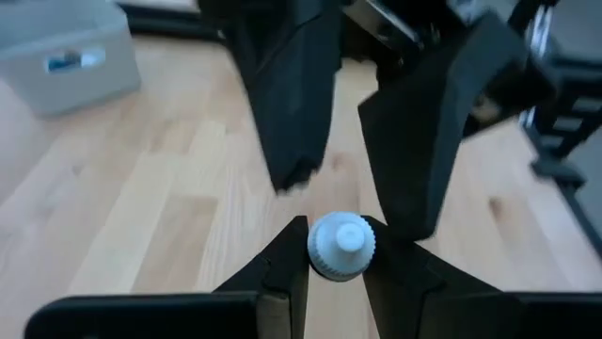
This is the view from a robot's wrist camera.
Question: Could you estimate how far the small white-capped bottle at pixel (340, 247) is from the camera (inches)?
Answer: 3.3 in

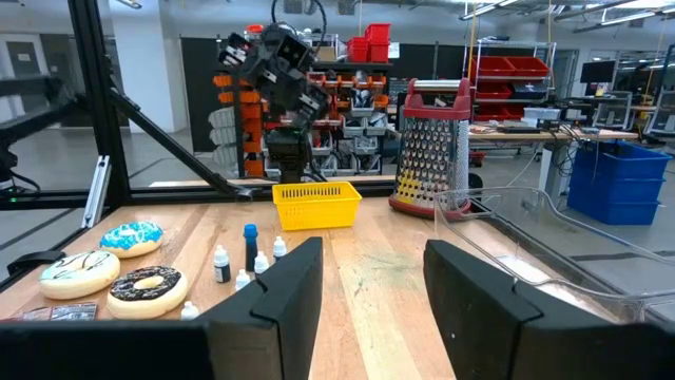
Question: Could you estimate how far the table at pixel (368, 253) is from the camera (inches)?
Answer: 20.5 in

